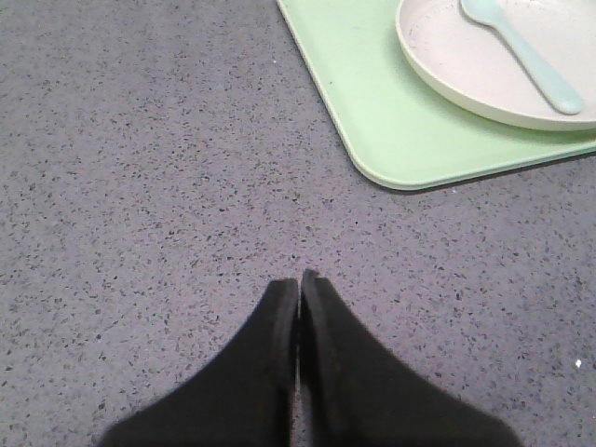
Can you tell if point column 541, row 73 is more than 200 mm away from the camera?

yes

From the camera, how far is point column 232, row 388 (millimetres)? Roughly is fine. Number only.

68

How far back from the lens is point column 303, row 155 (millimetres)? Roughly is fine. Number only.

303

